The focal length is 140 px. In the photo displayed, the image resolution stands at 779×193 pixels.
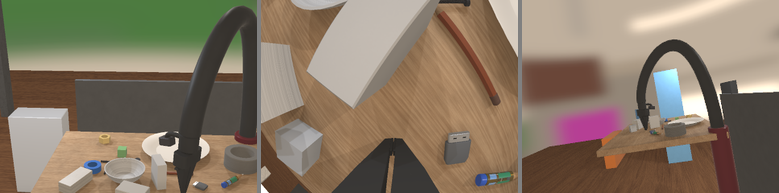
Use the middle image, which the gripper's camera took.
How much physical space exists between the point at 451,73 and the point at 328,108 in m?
0.13

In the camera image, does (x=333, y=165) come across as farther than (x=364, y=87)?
Yes

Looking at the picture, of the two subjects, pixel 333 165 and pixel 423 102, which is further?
pixel 333 165

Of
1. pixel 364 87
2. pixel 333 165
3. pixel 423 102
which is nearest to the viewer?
pixel 364 87

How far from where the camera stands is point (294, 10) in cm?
12.5

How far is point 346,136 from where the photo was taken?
0.15 metres

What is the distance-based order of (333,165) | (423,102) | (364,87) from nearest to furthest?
(364,87) < (423,102) < (333,165)

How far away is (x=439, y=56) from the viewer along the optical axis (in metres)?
0.12

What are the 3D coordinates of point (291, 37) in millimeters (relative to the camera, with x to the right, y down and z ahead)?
(-122, -71, 132)

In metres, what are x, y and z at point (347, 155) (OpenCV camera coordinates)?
(-0.052, 0.071, 0.152)

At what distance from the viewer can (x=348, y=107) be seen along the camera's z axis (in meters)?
0.14

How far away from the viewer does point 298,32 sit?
130mm

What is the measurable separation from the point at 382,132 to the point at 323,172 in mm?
120

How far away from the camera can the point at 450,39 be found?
4.41 inches

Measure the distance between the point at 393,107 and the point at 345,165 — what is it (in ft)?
0.33

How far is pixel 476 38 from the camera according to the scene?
0.11m

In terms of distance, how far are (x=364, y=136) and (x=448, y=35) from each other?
13.2 cm

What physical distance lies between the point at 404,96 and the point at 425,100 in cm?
2.0

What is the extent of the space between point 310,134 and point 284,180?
2.71 meters

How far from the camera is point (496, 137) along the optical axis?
123 millimetres

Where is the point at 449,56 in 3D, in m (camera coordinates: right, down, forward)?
(0.055, -0.036, 0.115)

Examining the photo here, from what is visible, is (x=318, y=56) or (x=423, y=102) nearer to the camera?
(x=318, y=56)

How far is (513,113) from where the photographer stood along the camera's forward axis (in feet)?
0.38
